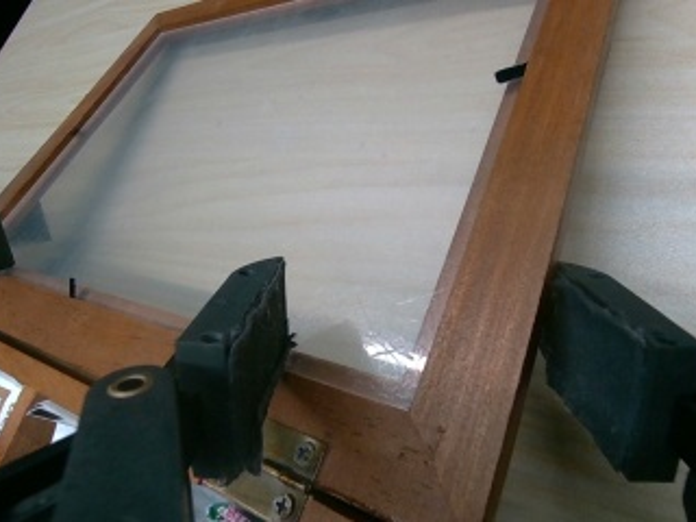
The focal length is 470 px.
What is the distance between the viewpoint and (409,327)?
0.141 metres

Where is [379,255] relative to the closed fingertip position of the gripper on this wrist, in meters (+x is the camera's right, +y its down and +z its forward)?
(-0.005, -0.008, 0.046)

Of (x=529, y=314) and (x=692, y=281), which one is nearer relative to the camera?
(x=529, y=314)

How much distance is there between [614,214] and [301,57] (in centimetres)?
15.9

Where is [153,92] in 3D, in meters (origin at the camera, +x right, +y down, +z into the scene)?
(-0.113, -0.099, 0.283)

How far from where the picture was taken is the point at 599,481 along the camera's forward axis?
10.5 cm

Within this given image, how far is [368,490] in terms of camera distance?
0.080m

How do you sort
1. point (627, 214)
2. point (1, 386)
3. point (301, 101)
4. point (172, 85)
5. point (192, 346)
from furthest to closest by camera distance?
point (172, 85) > point (301, 101) > point (1, 386) > point (627, 214) > point (192, 346)

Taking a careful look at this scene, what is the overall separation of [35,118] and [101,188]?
14.2 cm

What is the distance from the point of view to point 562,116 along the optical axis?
0.344 feet

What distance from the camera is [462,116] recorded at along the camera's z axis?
16.2cm

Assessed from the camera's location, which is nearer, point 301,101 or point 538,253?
point 538,253

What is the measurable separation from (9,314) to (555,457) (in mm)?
176

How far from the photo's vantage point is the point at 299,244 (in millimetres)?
178

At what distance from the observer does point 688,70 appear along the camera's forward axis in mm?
128

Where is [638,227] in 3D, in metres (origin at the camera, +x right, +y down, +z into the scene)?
(0.077, -0.009, 0.120)

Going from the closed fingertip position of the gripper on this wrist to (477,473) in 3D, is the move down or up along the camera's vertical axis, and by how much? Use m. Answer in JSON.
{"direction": "down", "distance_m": 0.027}

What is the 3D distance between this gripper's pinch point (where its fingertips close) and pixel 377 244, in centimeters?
5.0

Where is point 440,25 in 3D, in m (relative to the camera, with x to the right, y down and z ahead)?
(0.037, -0.093, 0.184)

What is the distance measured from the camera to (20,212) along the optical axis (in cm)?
27.8

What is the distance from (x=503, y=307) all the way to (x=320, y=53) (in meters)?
0.171

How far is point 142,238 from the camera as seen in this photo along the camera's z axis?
9.09 inches

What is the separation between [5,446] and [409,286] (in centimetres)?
12.2

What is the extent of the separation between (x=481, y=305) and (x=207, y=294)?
131 millimetres

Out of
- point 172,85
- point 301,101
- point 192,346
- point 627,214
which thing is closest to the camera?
point 192,346

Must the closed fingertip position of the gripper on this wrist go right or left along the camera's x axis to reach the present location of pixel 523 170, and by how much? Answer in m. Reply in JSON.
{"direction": "right", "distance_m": 0.023}

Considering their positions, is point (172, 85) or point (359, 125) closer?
point (359, 125)
